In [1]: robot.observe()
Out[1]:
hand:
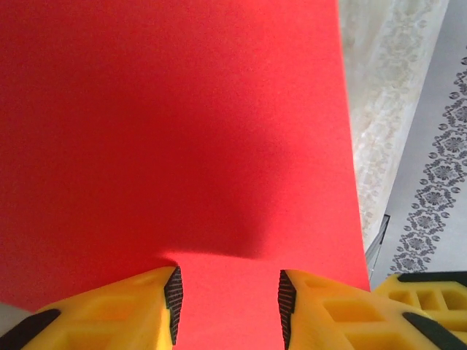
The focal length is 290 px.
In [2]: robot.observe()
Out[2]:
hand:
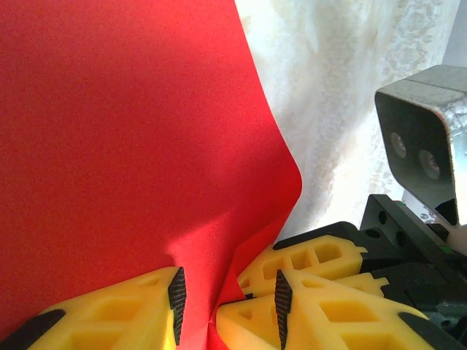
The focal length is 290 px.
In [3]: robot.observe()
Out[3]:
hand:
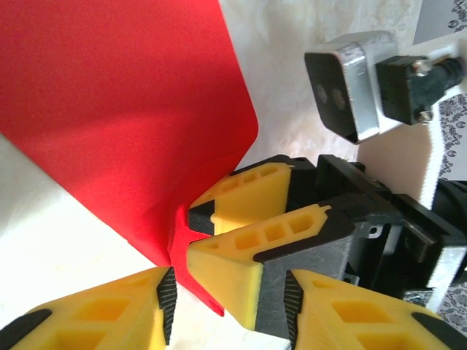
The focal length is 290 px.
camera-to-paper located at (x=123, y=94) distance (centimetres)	12
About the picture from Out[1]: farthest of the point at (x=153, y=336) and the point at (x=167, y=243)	point at (x=167, y=243)
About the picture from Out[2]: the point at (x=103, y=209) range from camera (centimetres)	7
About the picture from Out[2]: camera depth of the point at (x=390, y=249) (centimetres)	12
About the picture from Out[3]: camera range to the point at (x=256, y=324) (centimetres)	12
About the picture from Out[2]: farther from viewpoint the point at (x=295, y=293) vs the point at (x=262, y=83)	point at (x=262, y=83)
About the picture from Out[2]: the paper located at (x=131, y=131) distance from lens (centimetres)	7
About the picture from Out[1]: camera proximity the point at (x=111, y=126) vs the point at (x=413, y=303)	point at (x=111, y=126)
